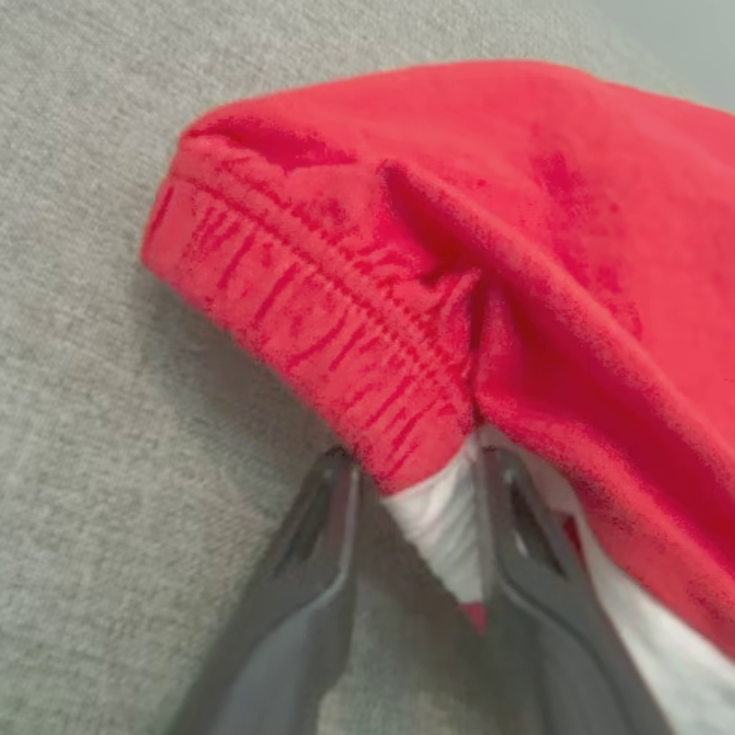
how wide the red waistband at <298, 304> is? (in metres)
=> For the red waistband at <298, 304>, the width is 0.02 metres.
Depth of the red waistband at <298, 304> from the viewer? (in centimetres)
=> The camera is separated from the red waistband at <298, 304> by 10 centimetres.
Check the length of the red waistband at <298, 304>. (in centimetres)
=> Tip to tip, the red waistband at <298, 304> measures about 6 centimetres.
